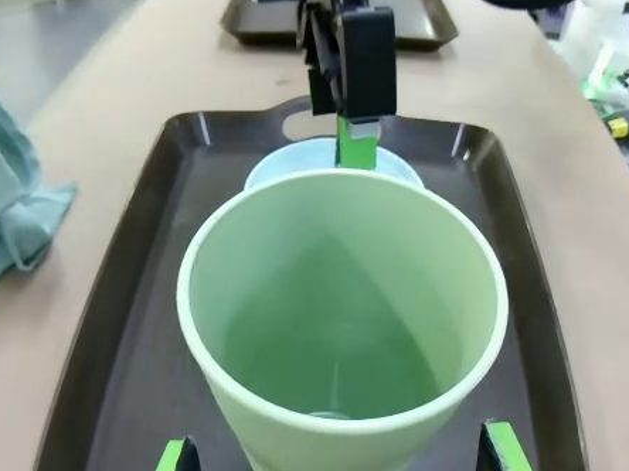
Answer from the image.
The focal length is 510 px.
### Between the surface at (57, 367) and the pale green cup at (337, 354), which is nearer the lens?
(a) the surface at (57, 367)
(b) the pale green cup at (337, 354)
(b)

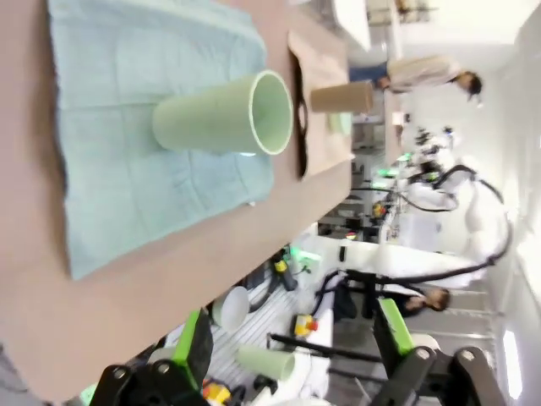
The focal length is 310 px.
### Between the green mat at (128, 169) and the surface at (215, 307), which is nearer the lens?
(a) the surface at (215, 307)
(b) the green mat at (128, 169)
(b)

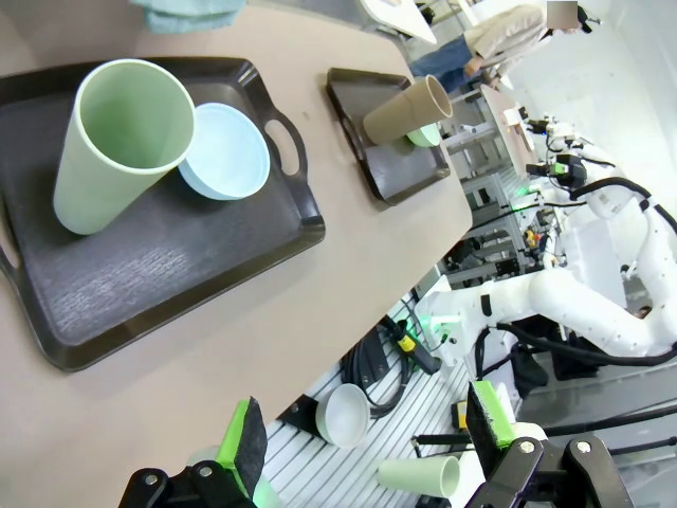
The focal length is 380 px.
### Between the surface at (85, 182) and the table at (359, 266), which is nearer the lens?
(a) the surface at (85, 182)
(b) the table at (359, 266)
(a)

